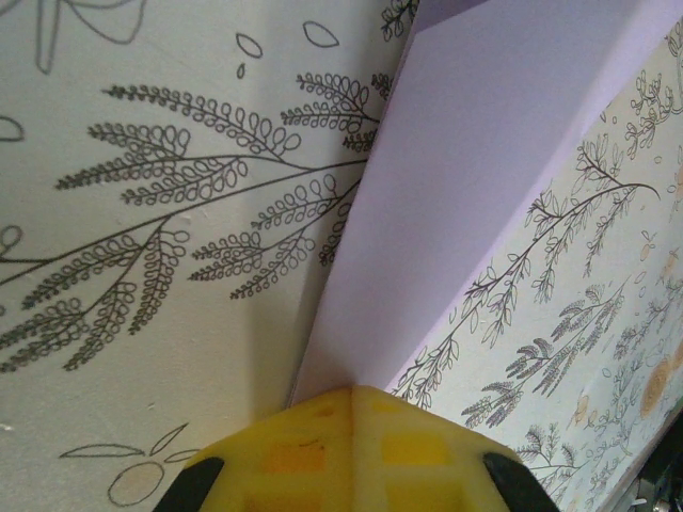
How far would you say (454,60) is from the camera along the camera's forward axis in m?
0.071

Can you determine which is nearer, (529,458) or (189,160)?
(189,160)

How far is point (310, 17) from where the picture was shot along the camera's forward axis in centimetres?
6.8

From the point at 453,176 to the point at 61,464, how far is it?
7.9 centimetres

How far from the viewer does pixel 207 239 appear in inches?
2.63

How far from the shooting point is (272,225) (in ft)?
0.239

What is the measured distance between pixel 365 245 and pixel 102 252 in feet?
0.146

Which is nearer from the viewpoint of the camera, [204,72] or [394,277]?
[204,72]

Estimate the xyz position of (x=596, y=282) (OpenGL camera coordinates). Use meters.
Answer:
(0.098, -0.010, -0.161)

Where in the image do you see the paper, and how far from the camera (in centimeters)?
[480, 160], 7.7 centimeters

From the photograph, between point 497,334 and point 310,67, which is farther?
point 497,334

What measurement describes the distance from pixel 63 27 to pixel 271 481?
6.5cm

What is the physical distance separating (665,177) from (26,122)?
0.219 metres

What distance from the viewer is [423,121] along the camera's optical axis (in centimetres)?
7.4

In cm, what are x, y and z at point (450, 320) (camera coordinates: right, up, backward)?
(2.8, -1.7, -11.1)

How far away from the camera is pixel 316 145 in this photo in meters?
0.074

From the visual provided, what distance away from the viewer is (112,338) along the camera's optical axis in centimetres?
6.2

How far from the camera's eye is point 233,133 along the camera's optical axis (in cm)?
6.5
